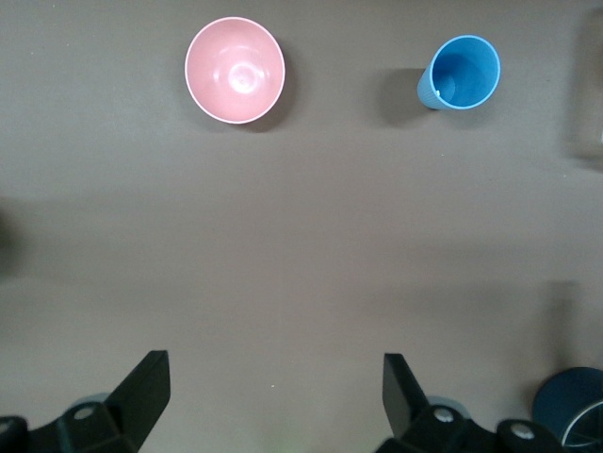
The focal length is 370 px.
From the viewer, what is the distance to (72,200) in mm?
586

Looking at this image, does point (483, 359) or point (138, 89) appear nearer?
point (138, 89)

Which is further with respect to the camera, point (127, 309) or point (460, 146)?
point (127, 309)

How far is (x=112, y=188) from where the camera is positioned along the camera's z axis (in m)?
0.580

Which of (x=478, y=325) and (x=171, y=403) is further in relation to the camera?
(x=171, y=403)

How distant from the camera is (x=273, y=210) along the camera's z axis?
57.6 cm

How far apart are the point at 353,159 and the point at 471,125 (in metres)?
0.181

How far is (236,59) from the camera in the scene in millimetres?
525

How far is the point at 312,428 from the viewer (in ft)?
2.121

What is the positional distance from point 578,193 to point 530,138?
0.116 metres

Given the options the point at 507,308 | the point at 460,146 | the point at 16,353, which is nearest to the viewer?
the point at 460,146

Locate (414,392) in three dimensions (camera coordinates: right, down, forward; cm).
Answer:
(3.6, 5.3, 11.7)

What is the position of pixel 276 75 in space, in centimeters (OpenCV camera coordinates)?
(-3.8, -21.2, 50.8)

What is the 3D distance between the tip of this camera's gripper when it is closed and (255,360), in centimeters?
49.7

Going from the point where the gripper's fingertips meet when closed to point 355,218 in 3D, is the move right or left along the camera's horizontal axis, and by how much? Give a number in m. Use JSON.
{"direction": "right", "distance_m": 0.092}

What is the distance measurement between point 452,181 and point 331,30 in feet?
0.942

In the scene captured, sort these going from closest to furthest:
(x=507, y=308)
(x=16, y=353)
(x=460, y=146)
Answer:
(x=460, y=146) → (x=507, y=308) → (x=16, y=353)

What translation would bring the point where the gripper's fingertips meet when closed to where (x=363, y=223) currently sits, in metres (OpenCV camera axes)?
(0.104, -0.067, 0.410)

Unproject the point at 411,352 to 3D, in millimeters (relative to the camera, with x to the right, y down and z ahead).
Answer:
(181, 209, 611)

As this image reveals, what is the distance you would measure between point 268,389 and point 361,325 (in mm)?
200

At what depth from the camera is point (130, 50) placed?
54.0 cm

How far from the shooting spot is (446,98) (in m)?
0.533

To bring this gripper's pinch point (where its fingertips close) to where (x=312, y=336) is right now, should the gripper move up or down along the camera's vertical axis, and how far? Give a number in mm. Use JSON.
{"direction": "down", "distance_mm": 122}

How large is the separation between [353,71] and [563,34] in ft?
0.983

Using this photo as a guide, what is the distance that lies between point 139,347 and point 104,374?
88 millimetres

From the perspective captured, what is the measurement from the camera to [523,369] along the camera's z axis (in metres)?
0.609

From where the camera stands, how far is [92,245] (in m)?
0.599
